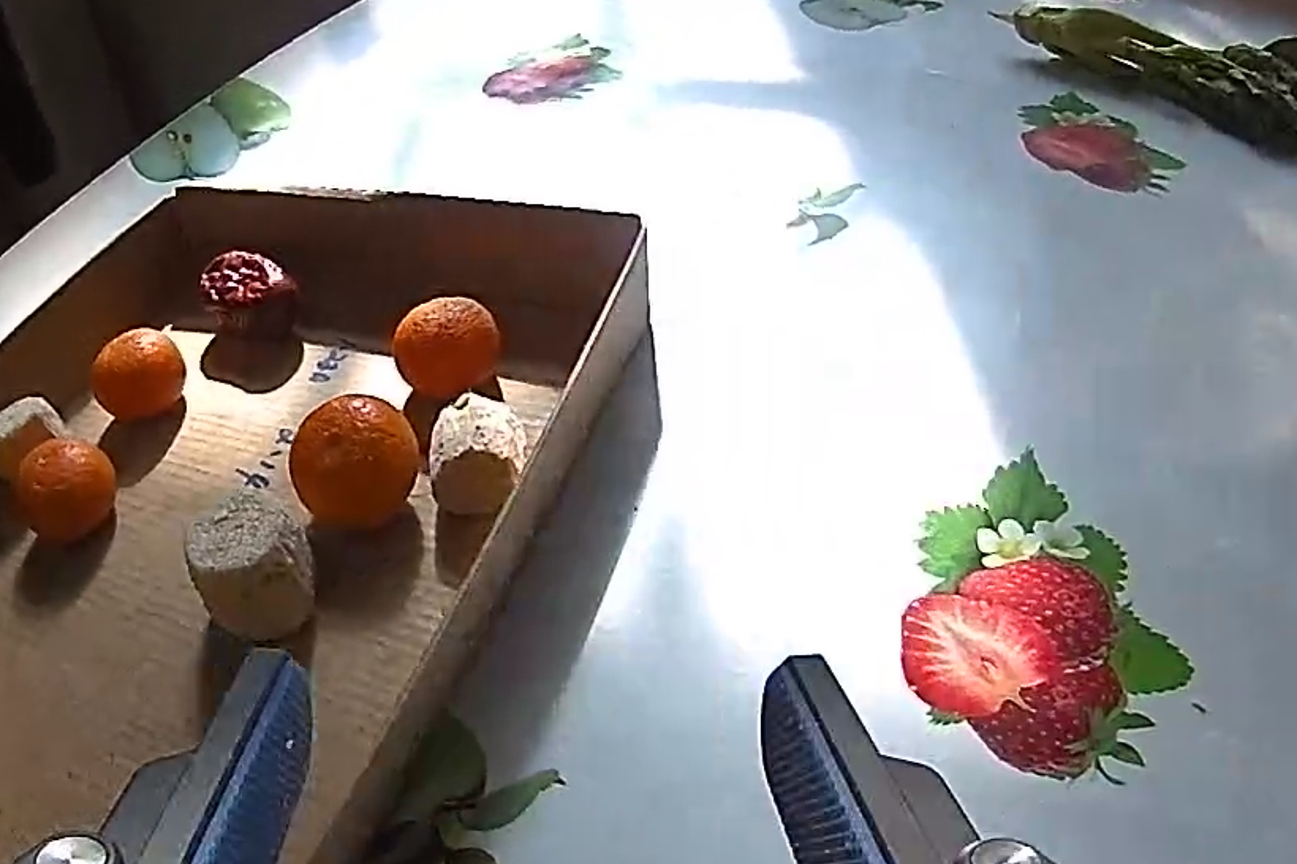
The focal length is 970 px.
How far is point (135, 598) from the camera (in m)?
0.257
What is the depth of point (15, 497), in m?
0.272
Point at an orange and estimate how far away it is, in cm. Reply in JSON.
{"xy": [356, 456], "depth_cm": 24.8}
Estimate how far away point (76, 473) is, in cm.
27.1
